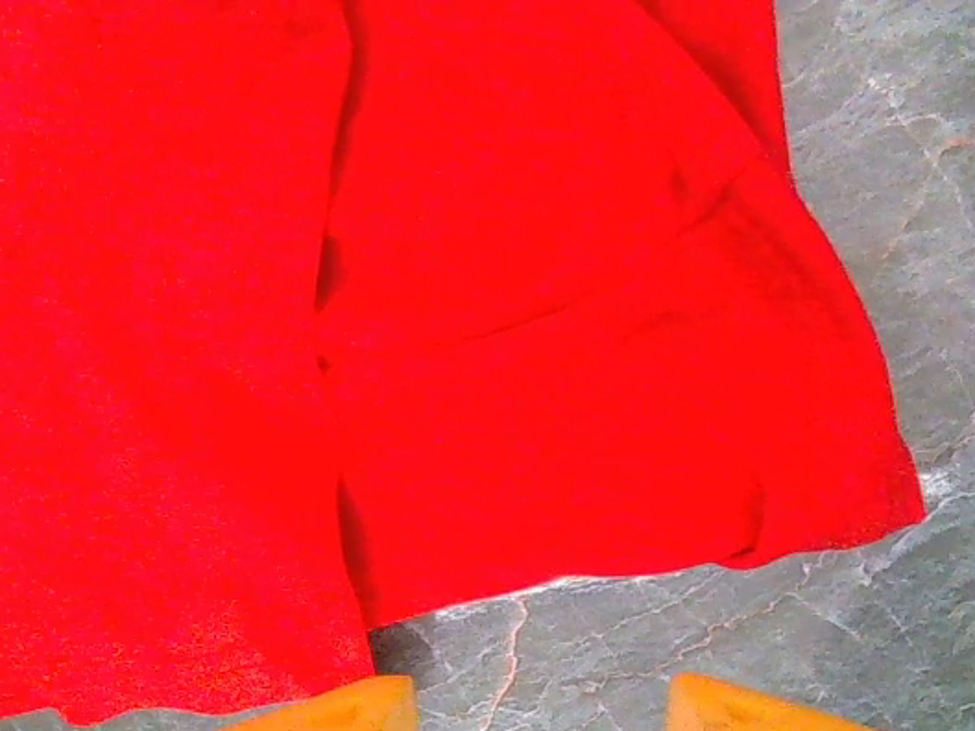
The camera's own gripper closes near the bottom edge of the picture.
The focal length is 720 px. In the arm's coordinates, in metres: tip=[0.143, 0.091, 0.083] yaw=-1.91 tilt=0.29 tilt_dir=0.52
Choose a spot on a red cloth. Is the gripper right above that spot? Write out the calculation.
Red cloth: pixel (595, 342)
Going straight down, the gripper lands at: (604, 539)
Offset right in the image ≈ -0.003 m
Offset up in the image ≈ 0.040 m
Image right, in the arm's axes = (cos(yaw), sin(yaw)) = (cos(-1.91), sin(-1.91)) = (-0.333, -0.943)
Image up, in the arm's axes = (-sin(yaw), cos(yaw)) = (0.943, -0.333)
Move = offset right * image right + offset up * image up = -0.003 * (-0.333, -0.943) + 0.040 * (0.943, -0.333) = (0.039, -0.010) m
Target = tip + move = (0.143, 0.091) + (0.039, -0.010) = (0.182, 0.081) m
Distance to move = sqrt(0.039^2 + (-0.010)^2) = 0.040 m
Lined up (within 0.02 m)? 0.040 >= 0.02, so no
